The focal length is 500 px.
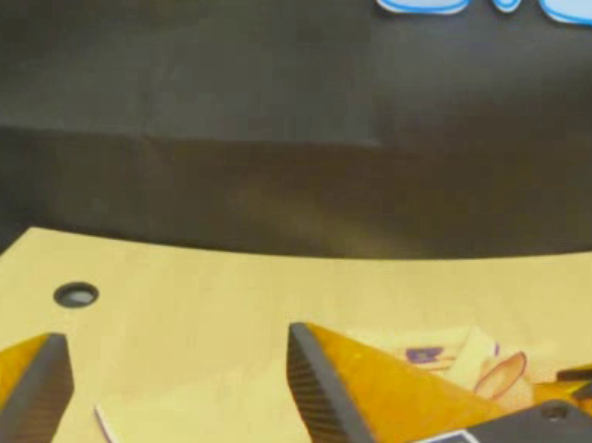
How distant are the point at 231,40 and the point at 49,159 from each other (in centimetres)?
33.9

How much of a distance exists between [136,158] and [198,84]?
148 mm

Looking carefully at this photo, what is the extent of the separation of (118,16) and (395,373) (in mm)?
623

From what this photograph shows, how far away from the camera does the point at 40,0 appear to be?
0.56 m

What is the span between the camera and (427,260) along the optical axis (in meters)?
0.72

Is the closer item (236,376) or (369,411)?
(369,411)

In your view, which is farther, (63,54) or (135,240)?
(135,240)

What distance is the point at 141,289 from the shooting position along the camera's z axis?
60.8cm

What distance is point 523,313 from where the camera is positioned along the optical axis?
594 mm

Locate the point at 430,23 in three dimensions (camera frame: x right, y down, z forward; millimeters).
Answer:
(186, -272, 567)

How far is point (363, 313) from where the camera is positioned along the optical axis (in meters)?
0.61

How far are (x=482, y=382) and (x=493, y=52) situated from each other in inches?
17.58

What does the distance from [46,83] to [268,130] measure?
0.33 m

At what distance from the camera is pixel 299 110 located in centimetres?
61.6

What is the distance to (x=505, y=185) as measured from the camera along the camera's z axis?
25.90 inches

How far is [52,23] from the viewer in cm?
57.2

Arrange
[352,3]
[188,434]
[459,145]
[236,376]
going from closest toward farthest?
[188,434] < [236,376] < [352,3] < [459,145]

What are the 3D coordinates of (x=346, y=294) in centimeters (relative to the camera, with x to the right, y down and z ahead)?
(6.9, 10.9, 64.0)

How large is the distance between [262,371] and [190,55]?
0.45 meters

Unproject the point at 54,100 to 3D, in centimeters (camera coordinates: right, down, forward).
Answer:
(-34.4, -19.0, 61.5)

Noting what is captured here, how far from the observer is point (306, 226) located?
0.69 metres

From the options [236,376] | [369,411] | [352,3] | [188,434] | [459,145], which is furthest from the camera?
[459,145]

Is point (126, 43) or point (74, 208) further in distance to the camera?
point (74, 208)
